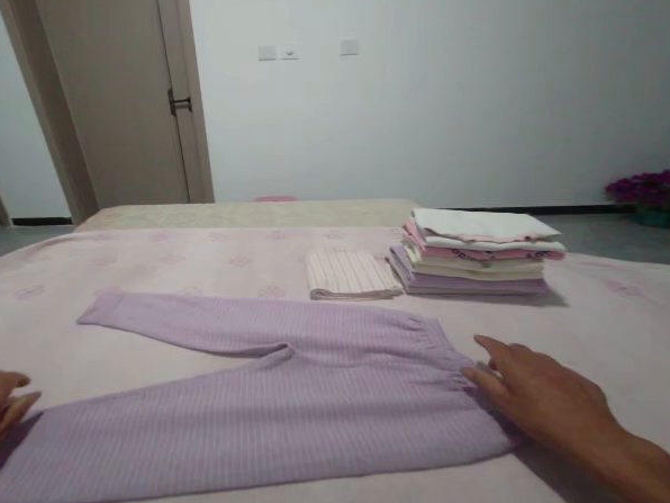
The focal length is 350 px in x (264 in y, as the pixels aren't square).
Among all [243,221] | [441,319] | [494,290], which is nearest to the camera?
[441,319]

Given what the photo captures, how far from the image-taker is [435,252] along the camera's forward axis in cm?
59.8

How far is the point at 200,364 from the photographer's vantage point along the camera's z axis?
0.456m

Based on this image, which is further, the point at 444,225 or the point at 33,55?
the point at 33,55

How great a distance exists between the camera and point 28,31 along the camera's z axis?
1256 mm

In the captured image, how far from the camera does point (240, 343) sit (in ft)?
1.608

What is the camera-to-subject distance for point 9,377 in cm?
34.3

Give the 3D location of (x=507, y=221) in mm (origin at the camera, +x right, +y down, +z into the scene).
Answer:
(272, -70, 637)

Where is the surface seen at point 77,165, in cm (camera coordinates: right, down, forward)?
(-155.6, -67.9, 180.1)

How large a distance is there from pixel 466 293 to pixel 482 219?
0.167 m

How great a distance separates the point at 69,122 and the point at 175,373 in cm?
212.1

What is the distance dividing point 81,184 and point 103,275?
1749 mm

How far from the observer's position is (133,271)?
656 mm

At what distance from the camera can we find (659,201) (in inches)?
91.67

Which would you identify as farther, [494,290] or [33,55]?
[33,55]

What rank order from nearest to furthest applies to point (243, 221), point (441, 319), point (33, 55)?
point (441, 319)
point (243, 221)
point (33, 55)

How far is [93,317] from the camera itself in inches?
20.68

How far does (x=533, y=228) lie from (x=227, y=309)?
19.90 inches

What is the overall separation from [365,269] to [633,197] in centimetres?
231.5

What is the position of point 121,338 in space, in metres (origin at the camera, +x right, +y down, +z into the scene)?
(-0.309, 0.170, 0.489)

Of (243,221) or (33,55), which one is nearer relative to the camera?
(243,221)

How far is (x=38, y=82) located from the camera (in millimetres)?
1370

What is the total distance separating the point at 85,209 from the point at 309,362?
2241mm
